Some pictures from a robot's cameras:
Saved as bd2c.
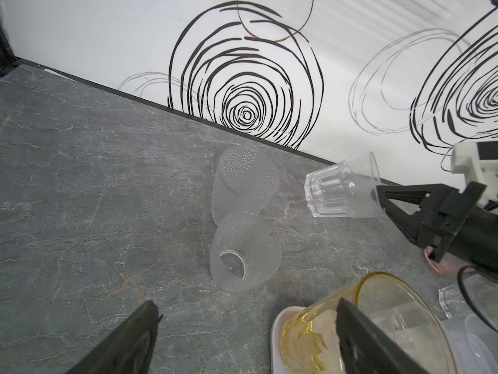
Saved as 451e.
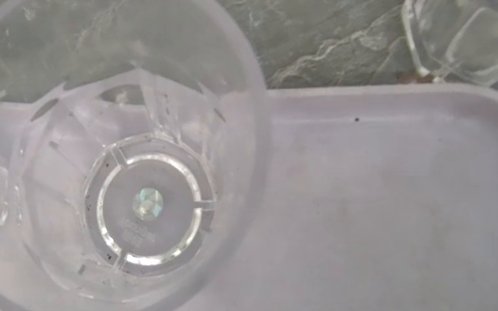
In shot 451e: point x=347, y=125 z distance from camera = 19 cm
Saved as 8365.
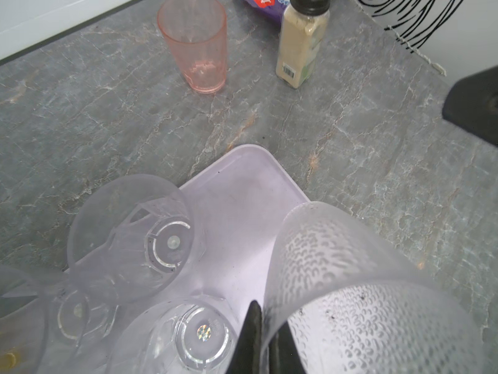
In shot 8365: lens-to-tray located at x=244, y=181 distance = 26 cm
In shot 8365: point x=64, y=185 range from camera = 26 cm
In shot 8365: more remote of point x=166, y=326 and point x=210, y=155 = Point x=210, y=155
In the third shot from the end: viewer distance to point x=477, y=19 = 33 cm
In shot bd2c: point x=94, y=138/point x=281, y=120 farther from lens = Point x=281, y=120
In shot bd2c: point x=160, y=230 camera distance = 27 cm
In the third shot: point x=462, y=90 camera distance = 8 cm
